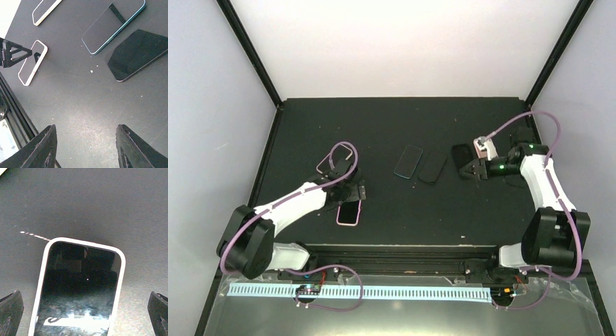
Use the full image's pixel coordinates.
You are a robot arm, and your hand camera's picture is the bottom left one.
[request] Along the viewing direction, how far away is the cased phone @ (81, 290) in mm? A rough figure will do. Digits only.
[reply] 128
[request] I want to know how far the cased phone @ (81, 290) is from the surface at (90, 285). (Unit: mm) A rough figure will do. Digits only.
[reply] 10
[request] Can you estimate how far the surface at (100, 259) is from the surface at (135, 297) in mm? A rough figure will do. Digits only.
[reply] 59
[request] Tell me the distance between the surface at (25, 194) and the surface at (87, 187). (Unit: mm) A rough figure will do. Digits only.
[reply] 61
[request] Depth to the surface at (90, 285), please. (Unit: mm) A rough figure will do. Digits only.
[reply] 129
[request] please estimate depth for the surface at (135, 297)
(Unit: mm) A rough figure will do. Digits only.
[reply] 145
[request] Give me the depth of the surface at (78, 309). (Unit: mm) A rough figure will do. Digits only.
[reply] 128
